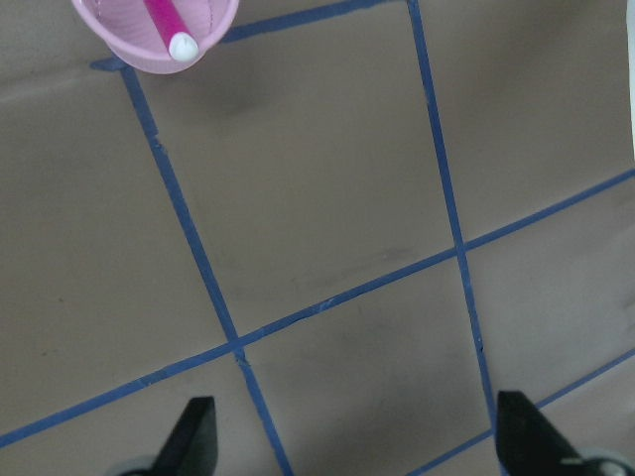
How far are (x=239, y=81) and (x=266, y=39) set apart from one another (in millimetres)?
39

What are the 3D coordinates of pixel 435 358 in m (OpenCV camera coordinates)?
(0.122, 0.128, 0.489)

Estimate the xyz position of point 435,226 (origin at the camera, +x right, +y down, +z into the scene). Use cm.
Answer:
(11.3, -1.1, 45.0)

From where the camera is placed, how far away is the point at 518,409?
0.430 feet

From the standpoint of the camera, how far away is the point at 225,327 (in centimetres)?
40.5

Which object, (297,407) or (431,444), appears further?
(431,444)

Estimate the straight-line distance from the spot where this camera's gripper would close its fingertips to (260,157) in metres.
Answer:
0.26

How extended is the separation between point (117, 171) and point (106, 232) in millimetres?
48

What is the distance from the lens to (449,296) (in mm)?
476

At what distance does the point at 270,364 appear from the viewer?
1.403ft

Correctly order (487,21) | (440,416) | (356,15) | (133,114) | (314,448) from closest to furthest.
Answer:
(133,114), (356,15), (487,21), (314,448), (440,416)

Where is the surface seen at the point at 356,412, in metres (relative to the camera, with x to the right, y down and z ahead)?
(0.038, 0.178, 0.472)

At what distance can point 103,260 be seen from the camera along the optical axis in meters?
0.36

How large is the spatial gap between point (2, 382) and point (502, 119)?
48.9 cm

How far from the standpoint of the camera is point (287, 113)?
379 mm

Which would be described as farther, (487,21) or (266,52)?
(487,21)

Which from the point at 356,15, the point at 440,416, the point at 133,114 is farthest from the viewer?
the point at 440,416

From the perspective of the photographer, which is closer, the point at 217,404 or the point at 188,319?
the point at 188,319

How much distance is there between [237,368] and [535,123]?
373mm

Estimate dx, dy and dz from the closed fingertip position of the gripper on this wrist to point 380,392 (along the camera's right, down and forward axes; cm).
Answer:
(5.1, 10.1, 31.6)

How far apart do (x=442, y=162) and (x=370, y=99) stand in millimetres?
94

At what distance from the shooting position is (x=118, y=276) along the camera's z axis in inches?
14.41

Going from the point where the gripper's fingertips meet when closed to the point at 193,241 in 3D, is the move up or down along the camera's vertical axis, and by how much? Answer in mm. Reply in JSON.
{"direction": "up", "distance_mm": 55}

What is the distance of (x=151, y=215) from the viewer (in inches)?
14.31

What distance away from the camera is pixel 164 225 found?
0.37m

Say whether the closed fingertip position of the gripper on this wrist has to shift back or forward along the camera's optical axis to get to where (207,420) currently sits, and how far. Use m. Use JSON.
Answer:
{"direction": "back", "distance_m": 0.024}

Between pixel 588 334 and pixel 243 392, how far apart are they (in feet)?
1.37
